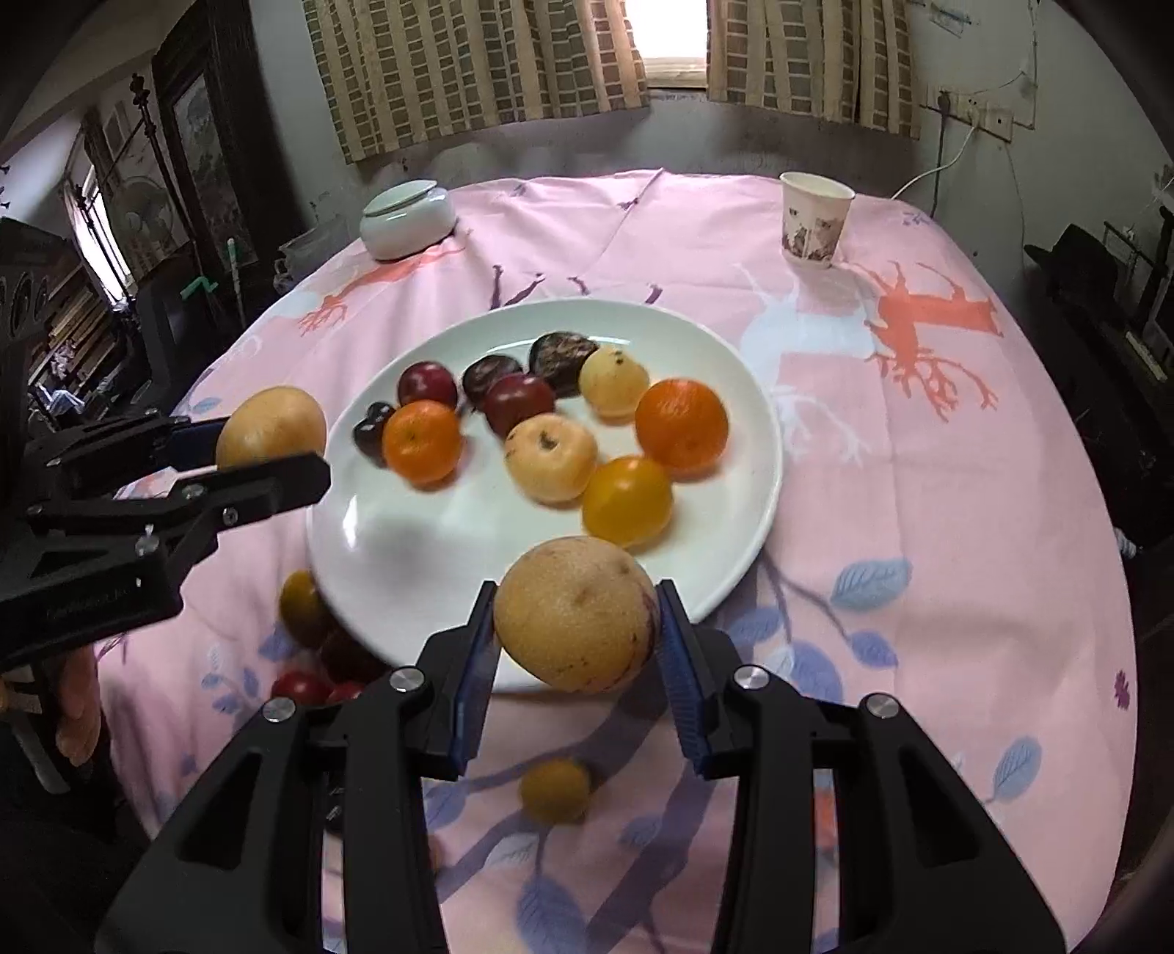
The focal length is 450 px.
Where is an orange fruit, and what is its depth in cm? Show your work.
Position in the image: (682, 425)
Opposite edges: (642, 397), (722, 452)
Size in the image = sqrt((722 - 642)^2 + (452 - 397)^2) = 97 px
Actual size: about 4.6 cm
Depth = focal length * actual size / size in the image = 450 * 4.6 / 97 = 21.3 cm
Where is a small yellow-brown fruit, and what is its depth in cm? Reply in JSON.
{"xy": [556, 789], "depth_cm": 13.2}
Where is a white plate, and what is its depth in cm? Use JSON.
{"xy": [401, 561], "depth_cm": 21.8}
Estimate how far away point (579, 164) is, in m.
0.973
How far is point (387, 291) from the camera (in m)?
0.447
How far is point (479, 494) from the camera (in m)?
0.238
